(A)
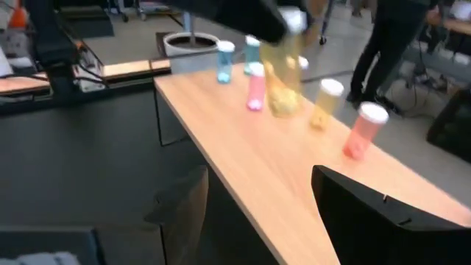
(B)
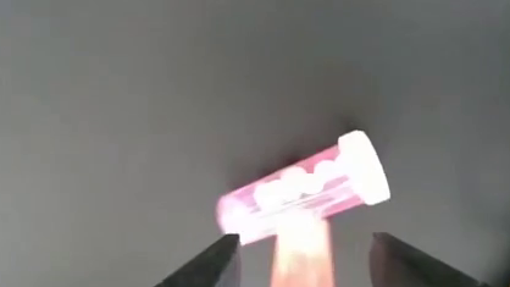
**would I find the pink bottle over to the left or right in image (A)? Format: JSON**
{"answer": "right"}

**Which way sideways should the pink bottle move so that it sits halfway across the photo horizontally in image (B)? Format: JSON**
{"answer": "left"}

